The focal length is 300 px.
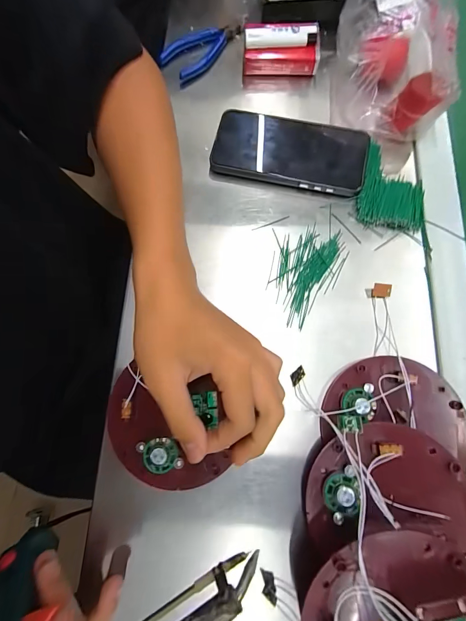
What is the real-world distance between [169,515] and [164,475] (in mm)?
356

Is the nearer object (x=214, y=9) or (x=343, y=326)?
(x=343, y=326)

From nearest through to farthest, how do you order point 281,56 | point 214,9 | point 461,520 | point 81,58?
point 461,520 → point 81,58 → point 281,56 → point 214,9

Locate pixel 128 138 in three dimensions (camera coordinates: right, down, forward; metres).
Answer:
(-0.106, -0.174, 0.302)

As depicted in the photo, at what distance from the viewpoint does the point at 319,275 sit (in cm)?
29.8

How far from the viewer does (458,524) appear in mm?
212

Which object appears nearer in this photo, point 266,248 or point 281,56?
point 266,248

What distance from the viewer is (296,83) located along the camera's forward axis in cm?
37.0

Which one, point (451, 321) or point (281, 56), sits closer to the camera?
point (451, 321)

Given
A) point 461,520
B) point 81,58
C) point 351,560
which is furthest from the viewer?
point 81,58

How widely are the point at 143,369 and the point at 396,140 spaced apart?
35.9 cm

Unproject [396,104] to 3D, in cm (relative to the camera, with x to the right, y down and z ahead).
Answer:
(17.4, -21.9, 31.6)

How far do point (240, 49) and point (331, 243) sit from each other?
293 mm

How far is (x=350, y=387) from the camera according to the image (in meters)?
0.262

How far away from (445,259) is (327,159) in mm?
157

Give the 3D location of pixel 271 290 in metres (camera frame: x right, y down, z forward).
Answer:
(0.038, -0.020, 0.296)

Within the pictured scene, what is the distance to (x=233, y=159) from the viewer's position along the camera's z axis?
1.039 feet

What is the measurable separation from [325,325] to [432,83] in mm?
252

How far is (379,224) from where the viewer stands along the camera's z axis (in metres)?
0.309

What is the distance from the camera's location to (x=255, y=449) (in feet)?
0.744

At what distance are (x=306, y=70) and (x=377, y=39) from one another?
9.3 cm

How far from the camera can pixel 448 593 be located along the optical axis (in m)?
0.182

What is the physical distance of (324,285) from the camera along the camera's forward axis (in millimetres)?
296
